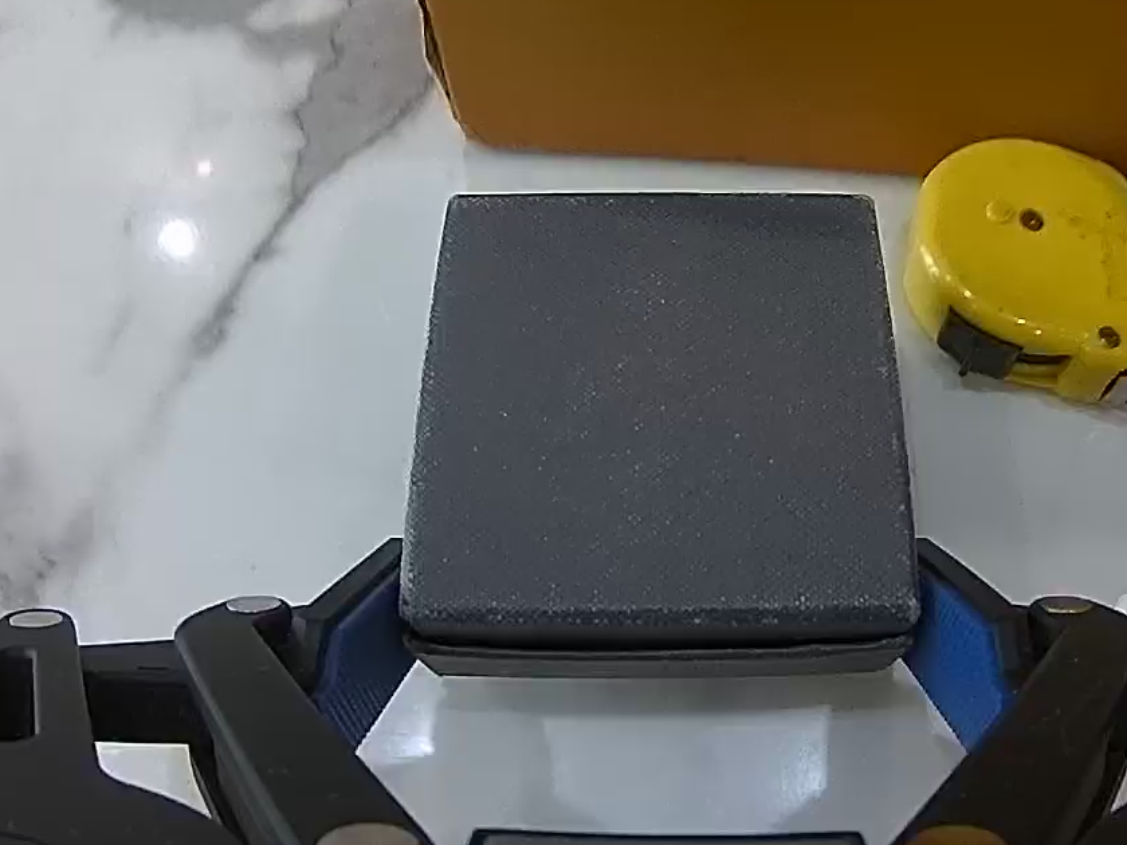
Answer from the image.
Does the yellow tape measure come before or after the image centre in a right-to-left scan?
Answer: Before.
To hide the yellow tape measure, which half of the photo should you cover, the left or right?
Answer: Right.
